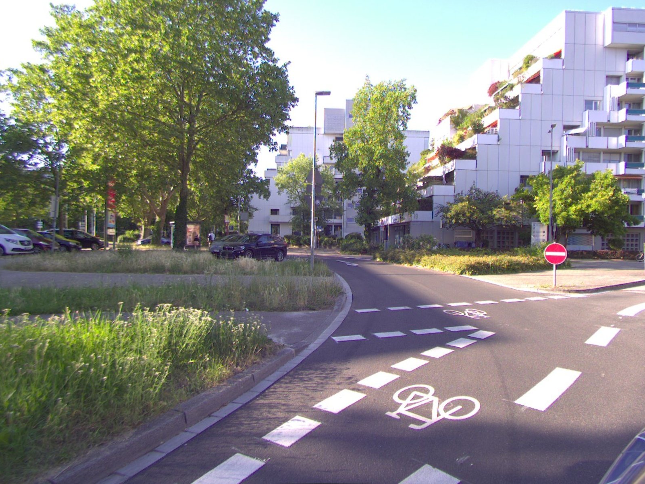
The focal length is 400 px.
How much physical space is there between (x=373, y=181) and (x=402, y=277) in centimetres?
2436

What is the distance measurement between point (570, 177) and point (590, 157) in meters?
12.5

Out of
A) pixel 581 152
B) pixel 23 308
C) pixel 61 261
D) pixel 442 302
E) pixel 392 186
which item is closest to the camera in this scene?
pixel 23 308

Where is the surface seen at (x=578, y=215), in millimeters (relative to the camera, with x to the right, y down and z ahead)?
(21833, -2150, 33849)

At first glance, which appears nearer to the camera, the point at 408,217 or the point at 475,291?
the point at 475,291

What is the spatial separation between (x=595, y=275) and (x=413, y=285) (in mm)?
7801

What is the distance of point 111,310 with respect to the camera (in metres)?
7.10

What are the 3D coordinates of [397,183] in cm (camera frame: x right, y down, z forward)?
(725, -544, 3833)

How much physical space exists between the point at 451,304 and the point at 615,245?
120ft

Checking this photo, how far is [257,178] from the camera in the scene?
58.3 meters

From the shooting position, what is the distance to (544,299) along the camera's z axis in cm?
916

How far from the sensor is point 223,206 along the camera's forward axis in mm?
61771

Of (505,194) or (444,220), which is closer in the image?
(505,194)

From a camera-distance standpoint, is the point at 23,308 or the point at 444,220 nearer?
the point at 23,308

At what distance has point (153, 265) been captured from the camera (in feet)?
49.4

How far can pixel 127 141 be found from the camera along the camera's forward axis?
22.4 metres

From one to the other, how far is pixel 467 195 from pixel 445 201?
474cm

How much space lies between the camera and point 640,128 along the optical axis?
44.4 metres

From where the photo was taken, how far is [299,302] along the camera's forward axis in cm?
825

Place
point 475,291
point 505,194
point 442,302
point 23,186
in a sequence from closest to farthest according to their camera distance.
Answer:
point 442,302 → point 475,291 → point 23,186 → point 505,194

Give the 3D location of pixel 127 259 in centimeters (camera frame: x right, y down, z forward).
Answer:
(-772, 69, 1594)

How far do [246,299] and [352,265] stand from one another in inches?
483

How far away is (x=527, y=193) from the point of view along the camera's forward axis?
40221 millimetres
